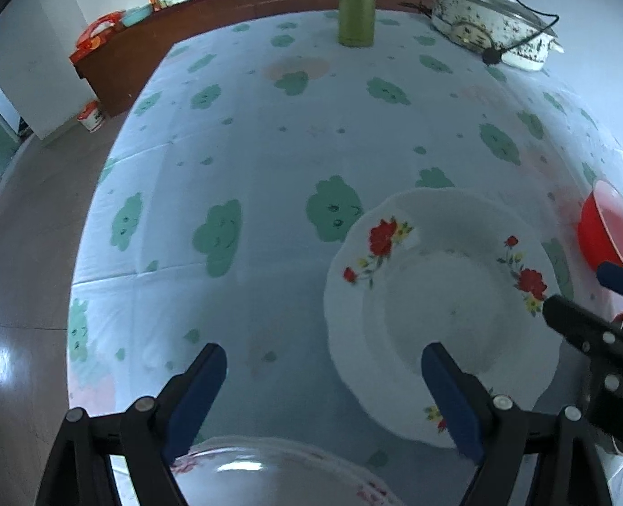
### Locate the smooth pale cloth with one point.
263,154

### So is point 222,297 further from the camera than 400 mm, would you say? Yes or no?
No

